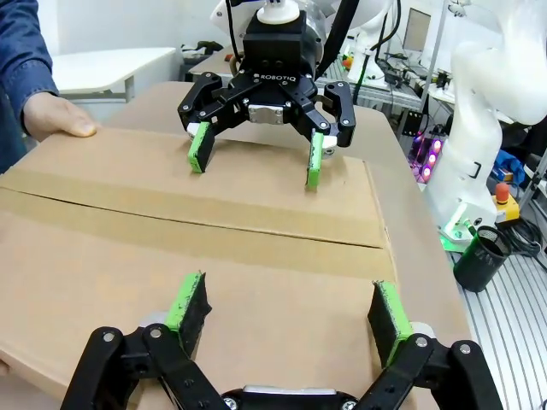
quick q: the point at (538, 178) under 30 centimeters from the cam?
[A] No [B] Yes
A

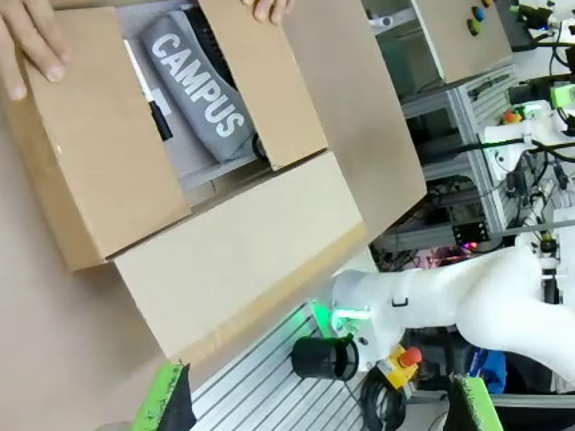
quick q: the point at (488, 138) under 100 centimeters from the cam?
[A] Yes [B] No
B

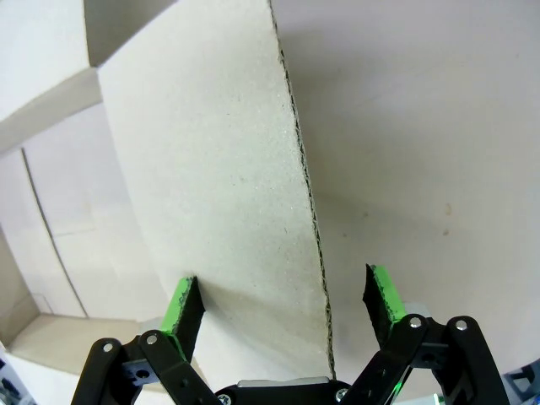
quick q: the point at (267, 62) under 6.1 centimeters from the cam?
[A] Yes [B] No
B

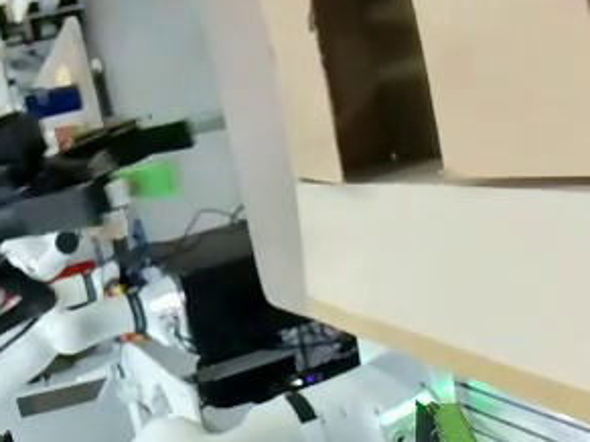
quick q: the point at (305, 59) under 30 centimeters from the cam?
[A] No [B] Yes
A

